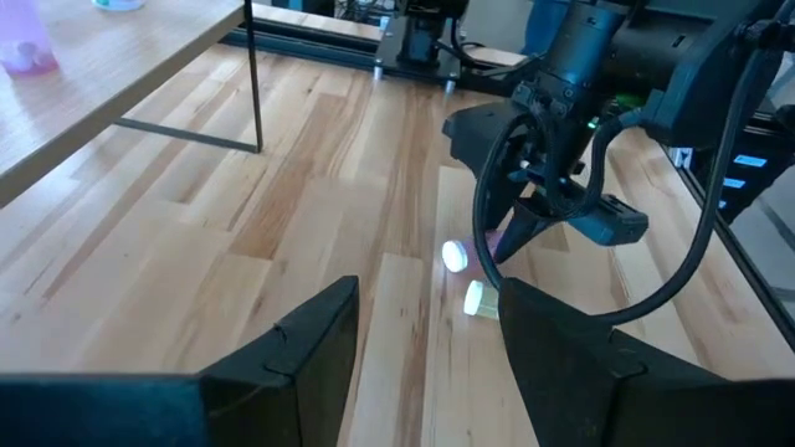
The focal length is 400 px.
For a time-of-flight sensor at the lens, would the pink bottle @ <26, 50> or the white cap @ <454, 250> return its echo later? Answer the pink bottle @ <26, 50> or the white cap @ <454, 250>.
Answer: The white cap
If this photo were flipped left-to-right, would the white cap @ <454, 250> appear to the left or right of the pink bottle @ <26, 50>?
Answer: Left
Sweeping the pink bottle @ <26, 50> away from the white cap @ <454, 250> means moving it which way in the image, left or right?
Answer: Left
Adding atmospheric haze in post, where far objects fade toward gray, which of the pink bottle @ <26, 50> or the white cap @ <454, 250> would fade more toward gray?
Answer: The white cap
